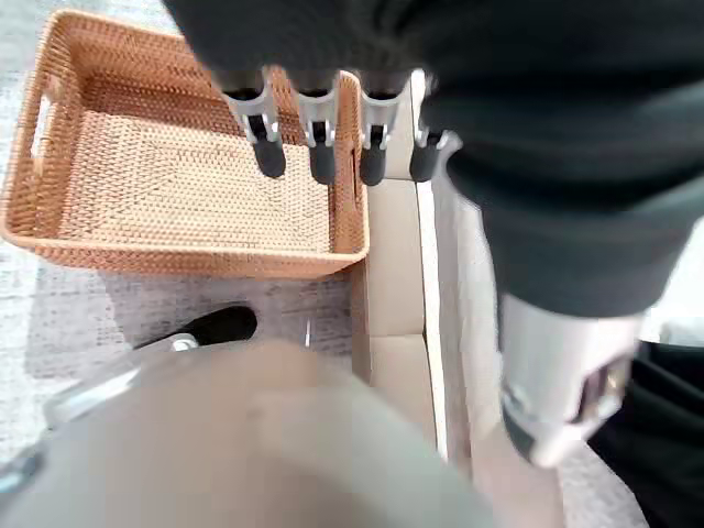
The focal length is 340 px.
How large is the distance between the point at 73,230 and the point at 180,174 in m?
0.153

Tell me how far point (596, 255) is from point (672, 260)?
1.4cm

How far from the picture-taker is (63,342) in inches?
20.02

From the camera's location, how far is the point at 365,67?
7.9 centimetres

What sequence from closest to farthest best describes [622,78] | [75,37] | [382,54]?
[622,78]
[382,54]
[75,37]

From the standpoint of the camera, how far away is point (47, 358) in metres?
0.501

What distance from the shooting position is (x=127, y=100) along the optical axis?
49.2cm

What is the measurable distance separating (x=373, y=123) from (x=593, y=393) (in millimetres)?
128

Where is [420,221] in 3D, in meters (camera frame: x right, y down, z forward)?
(0.088, -0.089, 0.489)

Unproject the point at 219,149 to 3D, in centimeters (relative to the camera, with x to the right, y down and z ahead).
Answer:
(-21.4, -20.7, 52.9)

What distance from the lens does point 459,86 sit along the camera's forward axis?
0.064 metres

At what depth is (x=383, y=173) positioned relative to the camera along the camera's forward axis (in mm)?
185

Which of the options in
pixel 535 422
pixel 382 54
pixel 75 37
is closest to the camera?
pixel 382 54

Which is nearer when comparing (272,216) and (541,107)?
(541,107)

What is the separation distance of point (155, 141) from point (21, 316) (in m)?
0.326

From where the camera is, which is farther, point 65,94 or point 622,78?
point 65,94

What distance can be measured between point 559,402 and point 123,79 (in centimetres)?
63.4

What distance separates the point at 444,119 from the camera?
68mm

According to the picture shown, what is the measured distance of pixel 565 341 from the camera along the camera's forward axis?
0.075m

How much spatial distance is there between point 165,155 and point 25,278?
0.285 m

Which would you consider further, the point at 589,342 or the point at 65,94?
the point at 65,94

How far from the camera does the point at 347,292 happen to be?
0.590 metres

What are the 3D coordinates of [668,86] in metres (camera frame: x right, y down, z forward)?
(0.043, -0.028, 0.048)
